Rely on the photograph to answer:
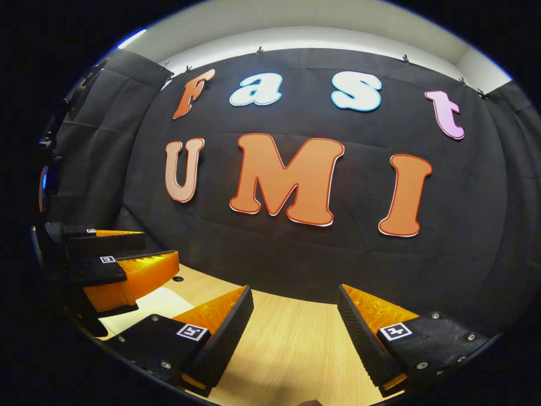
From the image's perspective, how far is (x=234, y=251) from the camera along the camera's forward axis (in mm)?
662

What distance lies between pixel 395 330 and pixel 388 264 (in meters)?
0.563

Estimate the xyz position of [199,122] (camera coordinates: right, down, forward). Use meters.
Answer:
(-0.325, -0.399, 0.682)

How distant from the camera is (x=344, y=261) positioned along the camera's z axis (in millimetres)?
530

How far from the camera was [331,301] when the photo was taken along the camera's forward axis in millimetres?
564

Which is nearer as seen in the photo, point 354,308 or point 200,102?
point 354,308

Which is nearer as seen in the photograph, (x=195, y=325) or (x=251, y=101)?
(x=195, y=325)

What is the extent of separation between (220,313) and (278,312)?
0.557 metres

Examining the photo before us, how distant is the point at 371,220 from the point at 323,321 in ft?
1.387

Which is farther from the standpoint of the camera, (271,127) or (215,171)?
(215,171)

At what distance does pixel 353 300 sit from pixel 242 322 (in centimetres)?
8.5

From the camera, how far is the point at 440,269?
15.78 inches

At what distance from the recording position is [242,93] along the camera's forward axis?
0.616 metres

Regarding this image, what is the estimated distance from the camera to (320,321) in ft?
1.546

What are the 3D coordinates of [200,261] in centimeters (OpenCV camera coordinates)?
(-31.9, 29.2, 73.0)

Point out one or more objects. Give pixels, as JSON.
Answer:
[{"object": "suitcase", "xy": [145, 304]}, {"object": "light wooden table", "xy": [291, 349]}]

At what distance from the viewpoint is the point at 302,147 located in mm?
542

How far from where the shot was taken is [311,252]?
564mm
